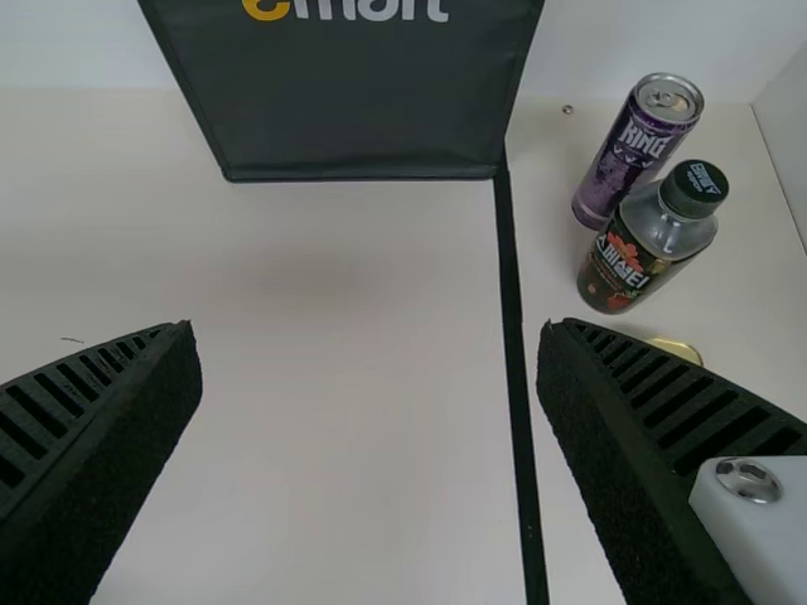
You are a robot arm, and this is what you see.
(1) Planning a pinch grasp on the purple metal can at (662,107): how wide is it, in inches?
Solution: approx. 2.1 in
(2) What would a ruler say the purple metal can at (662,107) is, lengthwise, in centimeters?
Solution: approx. 15.4 cm
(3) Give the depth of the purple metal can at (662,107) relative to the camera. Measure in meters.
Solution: approx. 0.385 m
